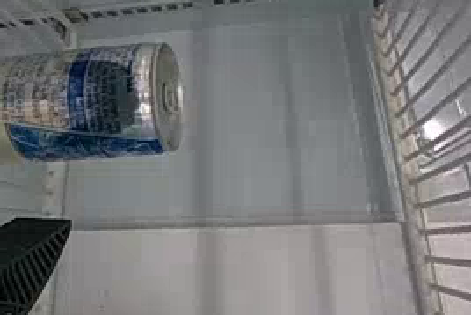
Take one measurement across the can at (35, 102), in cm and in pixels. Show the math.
Actual size ≈ 4.8 cm
Endpoints: (32, 56), (40, 161)
Size in the image = √((40 − 32)² + (161 − 56)²) = 105 px
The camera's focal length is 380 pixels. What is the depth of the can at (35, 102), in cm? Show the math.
Distance from the camera = focal length × actual size ÷ size in the image = 380 × 4.8 ÷ 105 = 17.4 cm
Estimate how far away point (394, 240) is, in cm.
27.0
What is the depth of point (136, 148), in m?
0.167
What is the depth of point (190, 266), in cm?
28.7
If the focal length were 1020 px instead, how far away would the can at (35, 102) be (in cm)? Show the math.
Distance from the camera = focal length × actual size ÷ size in the image = 1020 × 4.8 ÷ 105 = 46.6 cm
